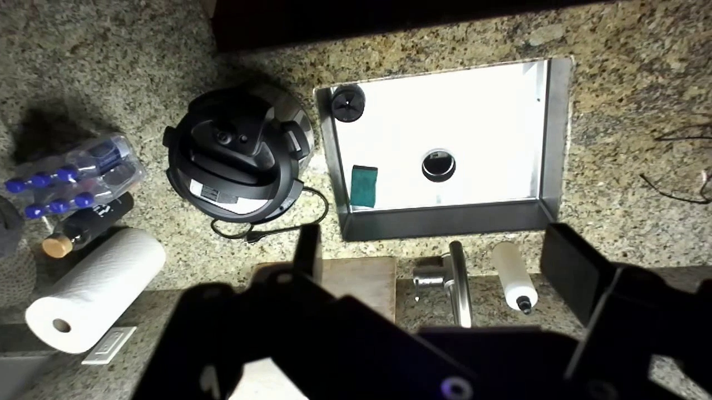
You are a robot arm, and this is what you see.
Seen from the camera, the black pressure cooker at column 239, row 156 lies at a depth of 26.8 inches.
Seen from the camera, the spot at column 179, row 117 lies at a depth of 36.2 inches.
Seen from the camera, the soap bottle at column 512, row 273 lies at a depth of 35.8 inches.
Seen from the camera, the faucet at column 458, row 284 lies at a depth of 27.2 inches.
